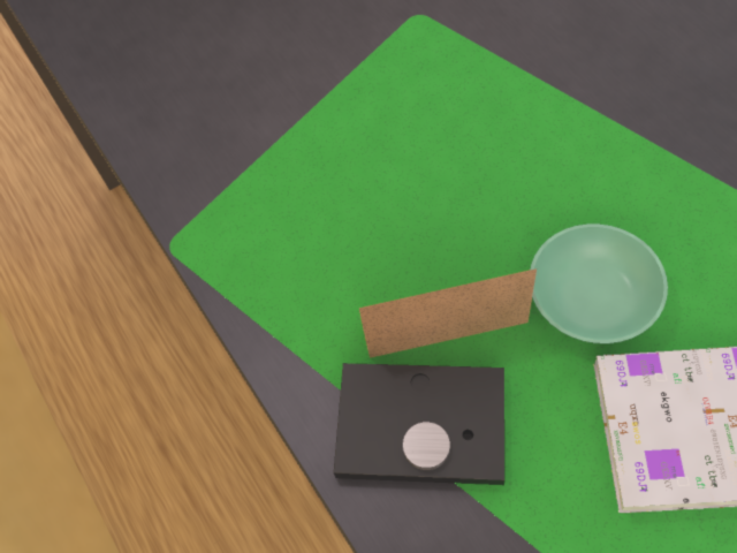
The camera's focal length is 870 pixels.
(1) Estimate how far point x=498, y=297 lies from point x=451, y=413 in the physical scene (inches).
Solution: 3.9
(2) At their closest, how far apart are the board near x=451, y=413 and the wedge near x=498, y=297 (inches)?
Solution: 0.5
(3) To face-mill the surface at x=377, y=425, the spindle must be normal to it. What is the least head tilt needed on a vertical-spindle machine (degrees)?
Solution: 0
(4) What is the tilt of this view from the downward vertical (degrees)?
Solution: 29
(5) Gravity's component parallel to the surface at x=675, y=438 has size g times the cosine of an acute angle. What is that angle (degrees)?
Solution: 90
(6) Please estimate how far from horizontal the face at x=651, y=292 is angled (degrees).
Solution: 51
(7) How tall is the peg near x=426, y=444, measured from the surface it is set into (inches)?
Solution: 0.3
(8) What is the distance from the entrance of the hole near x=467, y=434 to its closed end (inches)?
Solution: 0.4
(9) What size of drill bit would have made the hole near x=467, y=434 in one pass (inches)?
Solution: 0.4
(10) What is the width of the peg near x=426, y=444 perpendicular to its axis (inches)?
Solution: 1.4
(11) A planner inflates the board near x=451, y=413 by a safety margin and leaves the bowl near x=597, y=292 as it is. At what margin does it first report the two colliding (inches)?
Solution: 2.1
